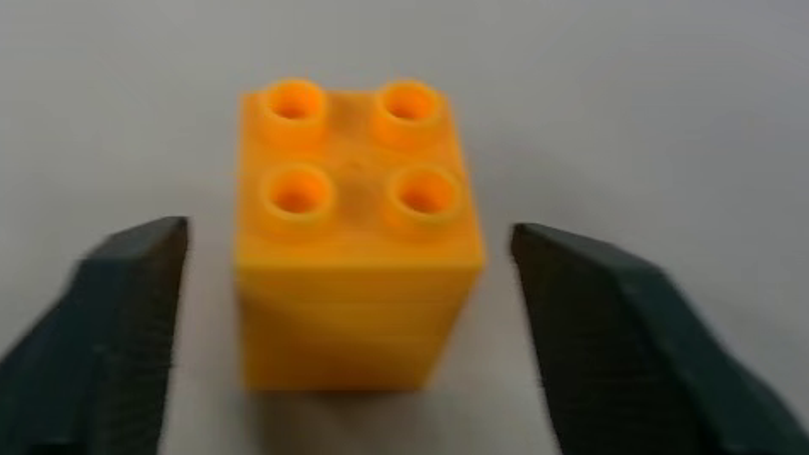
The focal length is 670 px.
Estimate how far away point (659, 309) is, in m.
0.069
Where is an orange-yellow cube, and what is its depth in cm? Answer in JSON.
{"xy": [351, 236], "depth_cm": 8.6}
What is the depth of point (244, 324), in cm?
9.4
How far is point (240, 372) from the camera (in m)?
0.108
